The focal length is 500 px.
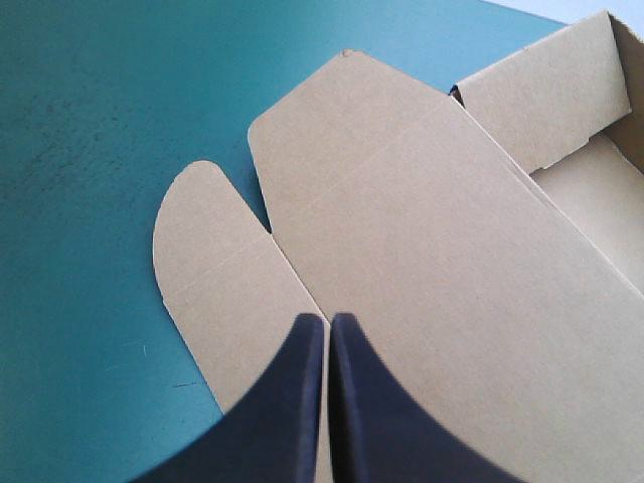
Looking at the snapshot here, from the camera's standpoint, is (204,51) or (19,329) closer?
(19,329)

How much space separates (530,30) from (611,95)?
0.534ft

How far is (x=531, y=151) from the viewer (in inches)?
17.23

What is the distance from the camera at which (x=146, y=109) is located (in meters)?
0.480

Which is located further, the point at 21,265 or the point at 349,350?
the point at 21,265

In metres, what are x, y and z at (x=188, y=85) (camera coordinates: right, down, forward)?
(-0.132, -0.133, 0.498)

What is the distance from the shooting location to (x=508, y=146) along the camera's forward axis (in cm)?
42.8

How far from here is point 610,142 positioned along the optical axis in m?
0.507

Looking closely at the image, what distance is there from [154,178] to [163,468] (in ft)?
1.350

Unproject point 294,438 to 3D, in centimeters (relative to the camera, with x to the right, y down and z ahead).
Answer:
(-0.4, 3.1, 7.0)

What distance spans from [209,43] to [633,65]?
405 millimetres

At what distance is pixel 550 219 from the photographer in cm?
35.5

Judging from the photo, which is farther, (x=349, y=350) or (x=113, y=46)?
(x=113, y=46)

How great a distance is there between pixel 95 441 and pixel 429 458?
34.9cm

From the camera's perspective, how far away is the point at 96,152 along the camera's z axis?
0.452 m

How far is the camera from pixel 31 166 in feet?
1.440

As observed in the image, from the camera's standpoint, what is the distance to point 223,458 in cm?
6.4

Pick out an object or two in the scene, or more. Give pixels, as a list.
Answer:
- lid (423, 221)
